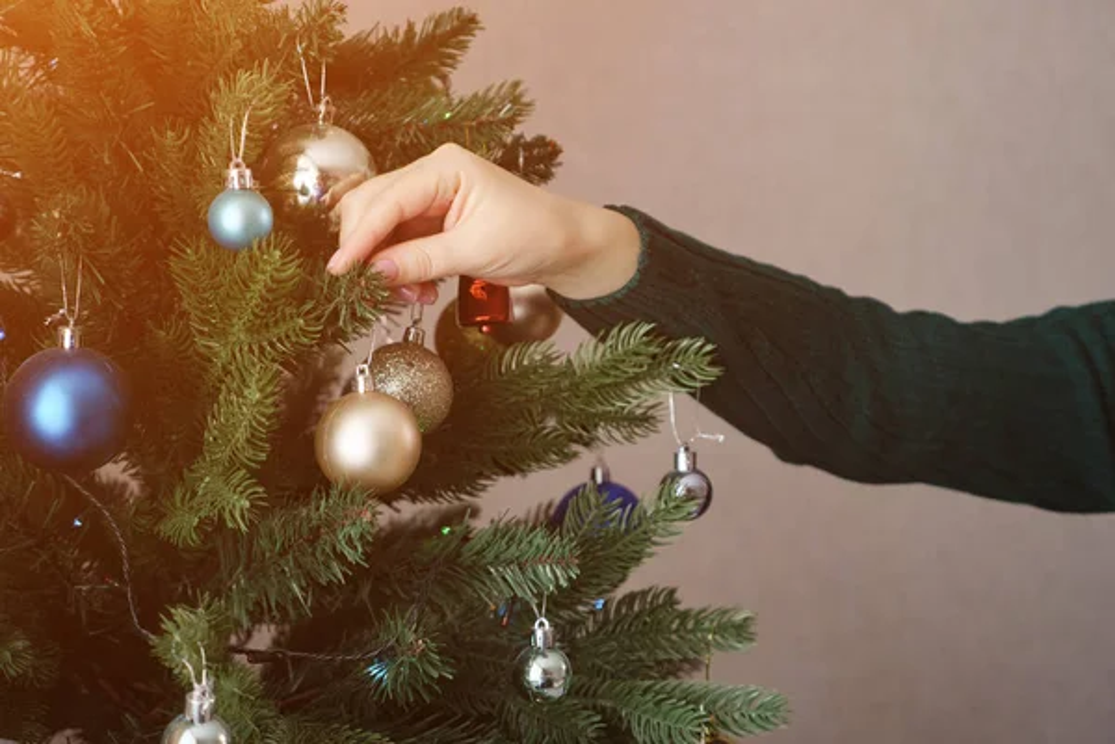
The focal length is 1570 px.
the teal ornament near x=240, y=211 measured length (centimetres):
4
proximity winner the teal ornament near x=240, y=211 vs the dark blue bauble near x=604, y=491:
teal ornament
